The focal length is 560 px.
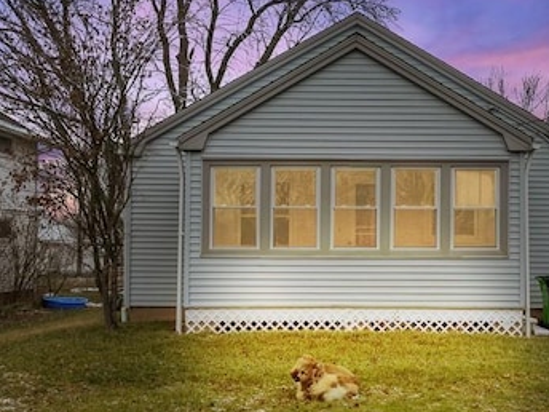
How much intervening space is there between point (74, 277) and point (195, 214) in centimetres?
1865

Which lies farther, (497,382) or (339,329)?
(339,329)

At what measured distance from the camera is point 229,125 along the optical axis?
10645 millimetres

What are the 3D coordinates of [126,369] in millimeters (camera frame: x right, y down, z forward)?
(-1985, 2259, 8006)

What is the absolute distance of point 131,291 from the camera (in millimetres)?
12725

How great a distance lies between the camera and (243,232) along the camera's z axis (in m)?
10.7

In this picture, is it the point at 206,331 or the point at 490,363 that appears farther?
the point at 206,331

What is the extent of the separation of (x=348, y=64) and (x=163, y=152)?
183 inches

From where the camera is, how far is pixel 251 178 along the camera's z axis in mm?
10654

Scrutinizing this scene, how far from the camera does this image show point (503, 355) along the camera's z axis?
26.2 feet

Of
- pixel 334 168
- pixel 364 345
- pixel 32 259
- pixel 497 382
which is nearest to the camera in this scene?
pixel 497 382

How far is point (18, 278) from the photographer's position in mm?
18945

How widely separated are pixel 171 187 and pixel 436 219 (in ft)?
19.4

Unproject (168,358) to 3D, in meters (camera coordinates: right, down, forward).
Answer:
(-1.55, 2.29, 8.60)

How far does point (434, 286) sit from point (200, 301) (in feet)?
14.2

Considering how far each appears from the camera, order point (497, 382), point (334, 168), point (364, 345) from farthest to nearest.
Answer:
point (334, 168), point (364, 345), point (497, 382)

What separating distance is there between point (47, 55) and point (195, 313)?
5.75 m

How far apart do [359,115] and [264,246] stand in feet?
9.87

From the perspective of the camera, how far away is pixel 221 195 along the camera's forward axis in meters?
10.8

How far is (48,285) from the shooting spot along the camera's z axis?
20.8m

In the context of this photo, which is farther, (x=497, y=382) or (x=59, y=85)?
(x=59, y=85)

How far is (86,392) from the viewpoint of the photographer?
7.06m

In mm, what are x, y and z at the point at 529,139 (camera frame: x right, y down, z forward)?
(4582, -1210, 9558)
